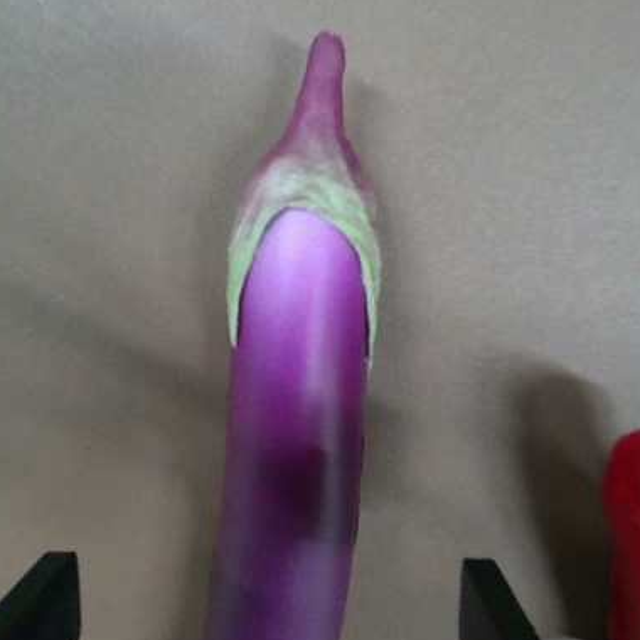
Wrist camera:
The up/down move of the end effector in its own frame that lines it up with the eggplant at (293, 475) is 4 cm up.
